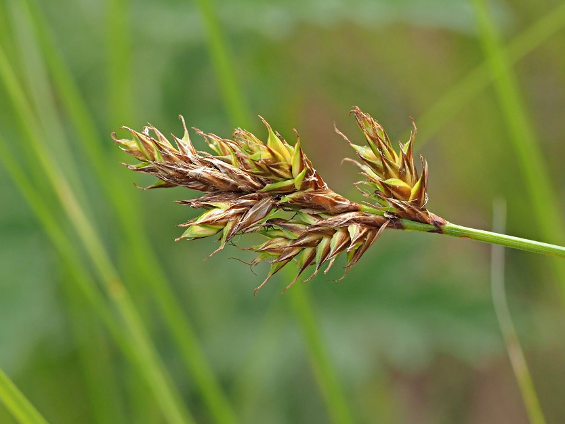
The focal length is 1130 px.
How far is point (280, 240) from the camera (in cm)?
7.8
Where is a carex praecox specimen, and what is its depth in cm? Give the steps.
Location: (286, 192)
Endpoints: (126, 165), (443, 221)
Span in pixels = sqrt((443 - 126)^2 + (221 - 165)^2) = 322 px
Physical span ≈ 2.2 cm
Depth = focal length * physical span / span in pixels = 1130 * 2.2 / 322 = 7.7 cm
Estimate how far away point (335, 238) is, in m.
0.076
